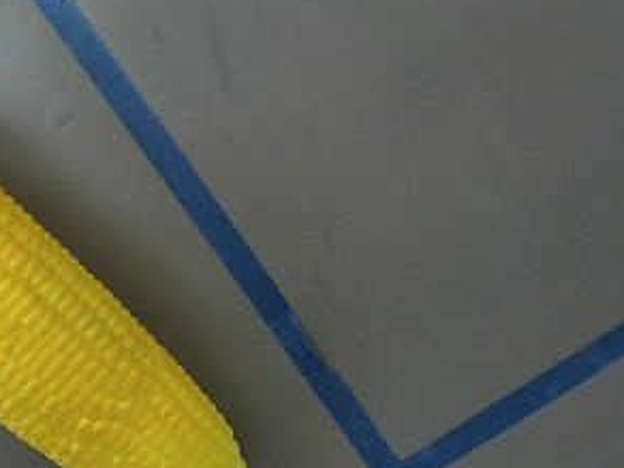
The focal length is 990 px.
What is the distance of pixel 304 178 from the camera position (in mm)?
308

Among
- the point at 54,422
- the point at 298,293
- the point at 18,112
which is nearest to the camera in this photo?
the point at 54,422

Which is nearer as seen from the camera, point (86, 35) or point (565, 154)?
point (86, 35)

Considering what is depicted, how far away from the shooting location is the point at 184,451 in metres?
0.29

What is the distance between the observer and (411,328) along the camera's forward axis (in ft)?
1.06

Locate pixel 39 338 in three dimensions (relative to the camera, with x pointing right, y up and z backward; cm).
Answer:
(-7.5, -2.9, -26.9)

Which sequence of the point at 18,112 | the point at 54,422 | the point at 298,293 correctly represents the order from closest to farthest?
the point at 54,422 → the point at 18,112 → the point at 298,293

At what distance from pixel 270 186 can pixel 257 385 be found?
0.214 ft

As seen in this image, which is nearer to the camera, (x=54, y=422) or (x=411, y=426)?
(x=54, y=422)

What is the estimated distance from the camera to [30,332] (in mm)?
268

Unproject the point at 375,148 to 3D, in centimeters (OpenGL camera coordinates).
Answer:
(1.9, 2.6, -30.7)

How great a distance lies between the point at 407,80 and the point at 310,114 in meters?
0.03

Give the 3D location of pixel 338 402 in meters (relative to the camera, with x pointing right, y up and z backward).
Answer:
(0.008, -0.054, -0.326)

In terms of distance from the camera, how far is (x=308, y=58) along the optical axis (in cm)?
29.9

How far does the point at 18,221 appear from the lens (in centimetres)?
27.5

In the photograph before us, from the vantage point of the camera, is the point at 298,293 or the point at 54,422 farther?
the point at 298,293

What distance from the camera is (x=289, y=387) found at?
1.063 feet

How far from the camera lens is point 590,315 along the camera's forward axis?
1.067 feet

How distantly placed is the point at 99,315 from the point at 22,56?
8.3 cm

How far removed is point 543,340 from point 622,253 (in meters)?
0.04

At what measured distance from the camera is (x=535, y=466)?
336mm

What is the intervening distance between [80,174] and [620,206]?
16.8cm

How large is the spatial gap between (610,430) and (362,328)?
0.09 meters
